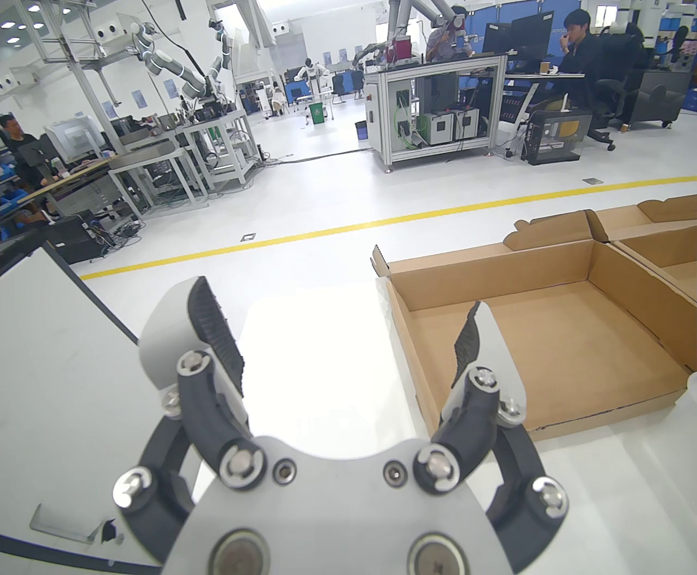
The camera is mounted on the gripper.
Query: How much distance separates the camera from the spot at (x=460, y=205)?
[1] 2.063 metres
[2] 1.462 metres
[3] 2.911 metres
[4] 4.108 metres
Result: 1
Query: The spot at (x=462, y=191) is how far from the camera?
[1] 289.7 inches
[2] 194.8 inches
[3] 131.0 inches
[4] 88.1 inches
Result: 4
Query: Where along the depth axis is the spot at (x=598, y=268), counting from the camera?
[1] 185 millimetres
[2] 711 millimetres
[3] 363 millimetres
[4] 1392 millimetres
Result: 3
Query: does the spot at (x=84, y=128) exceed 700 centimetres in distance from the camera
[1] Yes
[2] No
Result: 2
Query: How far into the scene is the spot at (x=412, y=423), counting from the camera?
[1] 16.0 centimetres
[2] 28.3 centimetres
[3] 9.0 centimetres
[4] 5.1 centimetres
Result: 2
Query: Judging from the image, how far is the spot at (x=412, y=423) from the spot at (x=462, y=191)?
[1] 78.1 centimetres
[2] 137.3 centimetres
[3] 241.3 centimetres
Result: 3
